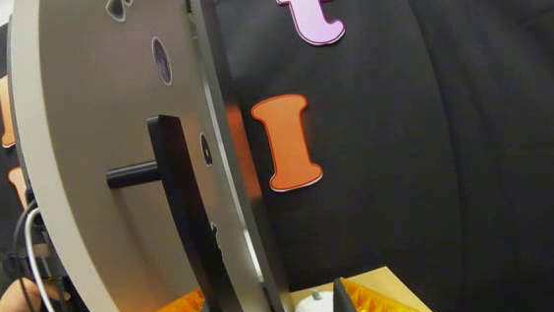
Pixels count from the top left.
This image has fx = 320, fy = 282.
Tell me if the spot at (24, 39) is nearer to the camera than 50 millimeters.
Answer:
no
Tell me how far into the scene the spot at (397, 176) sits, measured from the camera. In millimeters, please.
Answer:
743 millimeters
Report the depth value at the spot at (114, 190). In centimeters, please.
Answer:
11.7 centimeters
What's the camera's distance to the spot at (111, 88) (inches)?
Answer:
5.2 inches
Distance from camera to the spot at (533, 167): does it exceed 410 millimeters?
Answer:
yes
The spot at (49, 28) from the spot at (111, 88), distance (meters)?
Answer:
0.050 meters
